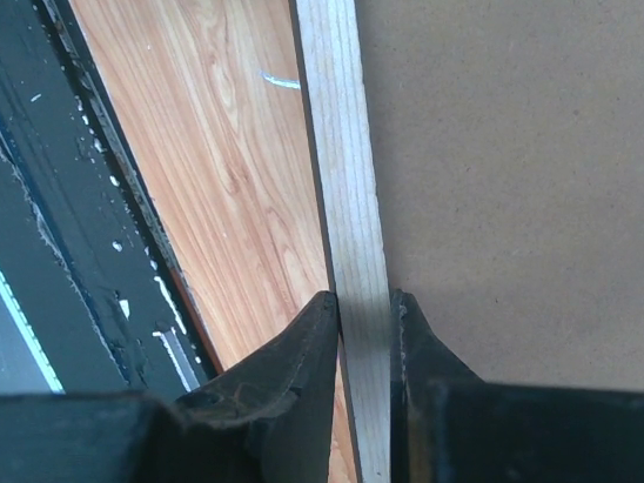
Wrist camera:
Of the two, the spot at x=17, y=369 and the spot at x=634, y=217, which is closest to the camera? the spot at x=634, y=217
Need the farther of the spot at x=196, y=269 and the spot at x=2, y=331 from the camera. the spot at x=2, y=331
The spot at x=14, y=213 — depth (mm)? about 366 millimetres
How far from the camera would you say the spot at x=8, y=20 is (mm)? about 333 millimetres
Need depth of the spot at x=128, y=293 from the camera. [mm] about 356 millimetres
Estimate the true distance between the spot at x=128, y=293 and the spot at x=2, y=331. [mm] about 117 millimetres
